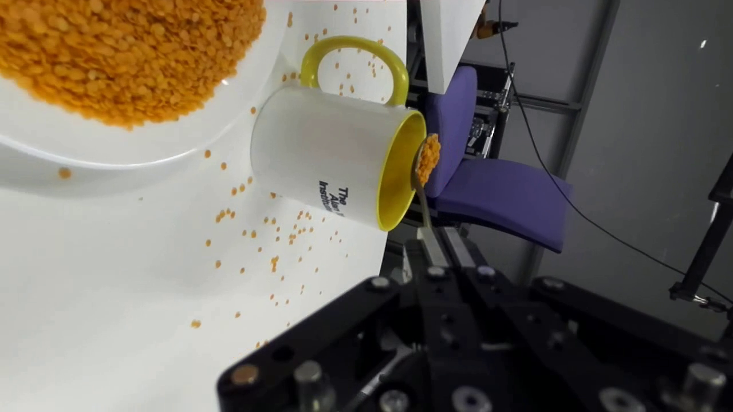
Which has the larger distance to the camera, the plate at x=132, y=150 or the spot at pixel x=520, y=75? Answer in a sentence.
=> Between the plate at x=132, y=150 and the spot at pixel x=520, y=75, the object deeper in the scene is the spot at pixel x=520, y=75.
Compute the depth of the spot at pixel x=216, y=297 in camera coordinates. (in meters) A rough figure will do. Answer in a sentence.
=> The range from the camera to the spot at pixel x=216, y=297 is 0.3 meters.
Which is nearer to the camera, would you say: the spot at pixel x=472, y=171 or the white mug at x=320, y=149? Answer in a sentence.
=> Looking at the spot at pixel x=472, y=171 and the white mug at x=320, y=149, the camera sits closer to the white mug at x=320, y=149.
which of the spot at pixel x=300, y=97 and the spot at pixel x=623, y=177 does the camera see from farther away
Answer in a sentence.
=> Measured from the camera, the farther of the spot at pixel x=300, y=97 and the spot at pixel x=623, y=177 is the spot at pixel x=623, y=177.
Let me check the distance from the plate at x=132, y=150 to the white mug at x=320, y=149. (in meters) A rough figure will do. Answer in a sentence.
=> Between the plate at x=132, y=150 and the white mug at x=320, y=149, the distance is 0.1 meters.
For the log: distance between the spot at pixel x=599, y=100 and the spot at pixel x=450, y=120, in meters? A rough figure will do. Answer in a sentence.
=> From the spot at pixel x=599, y=100 to the spot at pixel x=450, y=120 it is 1.7 meters.
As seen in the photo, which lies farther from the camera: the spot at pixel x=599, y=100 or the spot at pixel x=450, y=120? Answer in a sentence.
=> Of the spot at pixel x=599, y=100 and the spot at pixel x=450, y=120, the more remote from the camera is the spot at pixel x=599, y=100.
